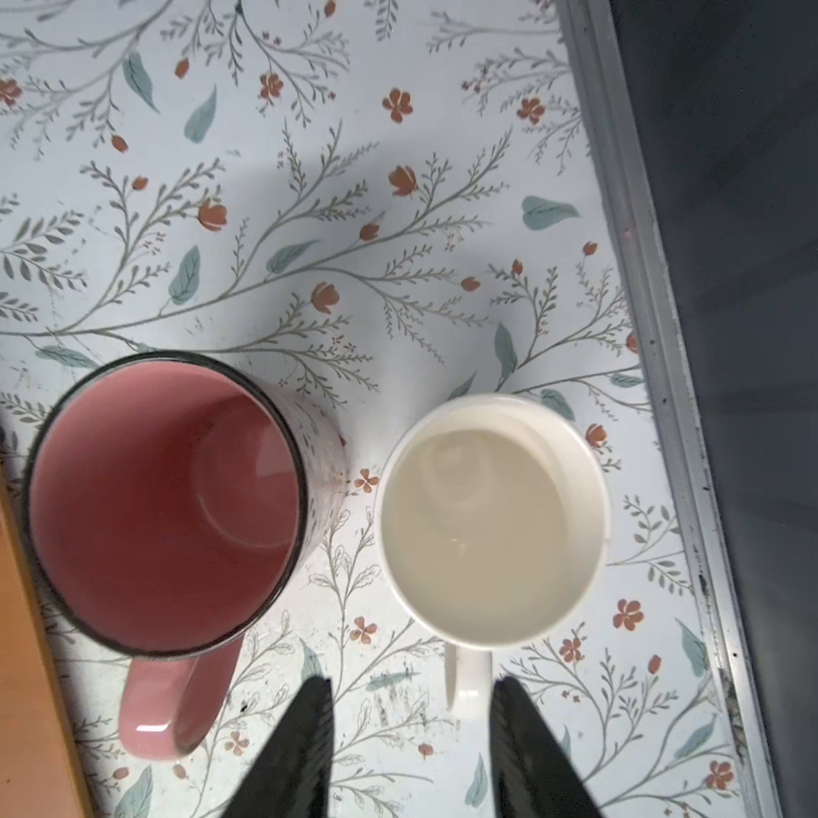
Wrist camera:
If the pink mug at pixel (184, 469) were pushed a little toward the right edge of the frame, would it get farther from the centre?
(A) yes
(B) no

B

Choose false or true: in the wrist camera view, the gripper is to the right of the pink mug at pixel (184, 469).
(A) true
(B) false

A

